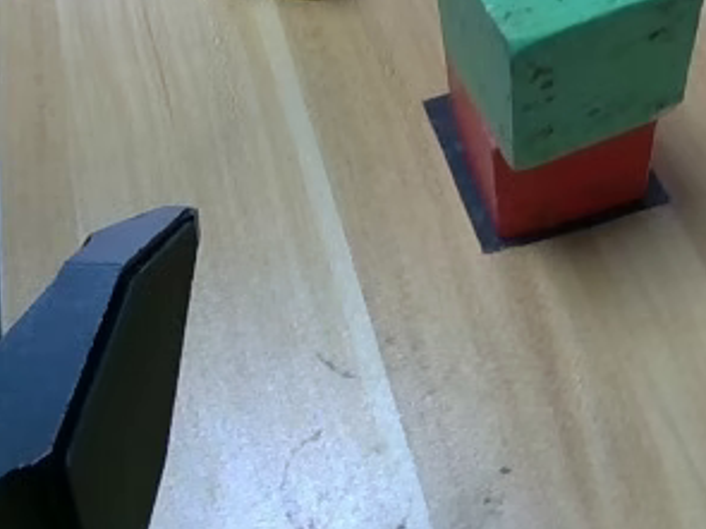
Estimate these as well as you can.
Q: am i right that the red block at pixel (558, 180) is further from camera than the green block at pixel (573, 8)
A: Yep.
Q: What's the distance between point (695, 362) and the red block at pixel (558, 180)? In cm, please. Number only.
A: 5.2
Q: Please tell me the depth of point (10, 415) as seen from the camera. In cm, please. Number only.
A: 8.5
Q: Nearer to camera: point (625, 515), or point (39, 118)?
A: point (625, 515)
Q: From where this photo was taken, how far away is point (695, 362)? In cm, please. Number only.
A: 21.4
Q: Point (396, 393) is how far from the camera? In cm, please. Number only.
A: 22.5
